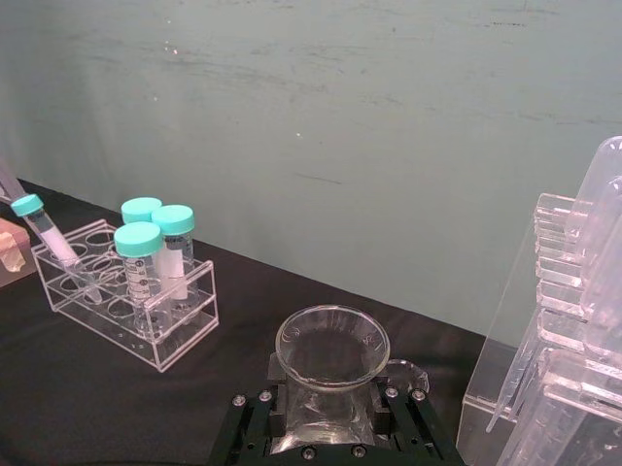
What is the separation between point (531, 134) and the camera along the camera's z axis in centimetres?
58.7

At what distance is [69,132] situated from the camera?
113.4 cm

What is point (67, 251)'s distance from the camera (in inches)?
13.90

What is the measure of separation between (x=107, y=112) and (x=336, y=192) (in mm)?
678

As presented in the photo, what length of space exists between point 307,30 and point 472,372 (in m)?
0.619

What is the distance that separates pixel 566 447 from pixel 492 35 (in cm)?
58.6

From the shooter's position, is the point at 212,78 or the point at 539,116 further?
the point at 212,78

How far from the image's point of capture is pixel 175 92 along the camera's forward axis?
88.5 cm

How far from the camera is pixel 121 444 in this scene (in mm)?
270

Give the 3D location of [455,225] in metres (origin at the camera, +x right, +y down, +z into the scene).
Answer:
(0.273, -0.016, 0.716)

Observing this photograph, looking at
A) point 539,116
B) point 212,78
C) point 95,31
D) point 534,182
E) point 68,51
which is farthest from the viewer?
point 68,51

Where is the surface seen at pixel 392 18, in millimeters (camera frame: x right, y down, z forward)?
(133, -348, 612)

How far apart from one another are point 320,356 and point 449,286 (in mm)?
687

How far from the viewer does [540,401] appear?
0.440 ft

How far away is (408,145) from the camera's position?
688 millimetres

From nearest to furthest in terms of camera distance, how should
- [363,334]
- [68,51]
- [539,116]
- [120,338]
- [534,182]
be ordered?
1. [363,334]
2. [120,338]
3. [539,116]
4. [534,182]
5. [68,51]

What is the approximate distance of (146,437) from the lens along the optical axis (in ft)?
0.903

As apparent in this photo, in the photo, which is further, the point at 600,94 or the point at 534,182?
the point at 534,182

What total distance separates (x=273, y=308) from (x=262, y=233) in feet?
1.846

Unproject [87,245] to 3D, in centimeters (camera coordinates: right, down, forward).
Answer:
(-22.0, 1.1, 37.7)

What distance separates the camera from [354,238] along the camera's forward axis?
32.99 inches

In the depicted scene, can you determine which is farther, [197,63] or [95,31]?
[95,31]

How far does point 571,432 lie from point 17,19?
4.573 feet
